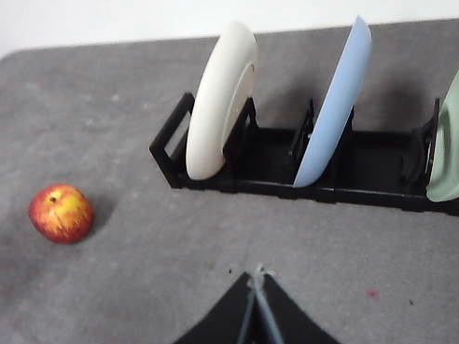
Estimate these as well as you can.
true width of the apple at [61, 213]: 7.9 centimetres
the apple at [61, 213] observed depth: 52.2 centimetres
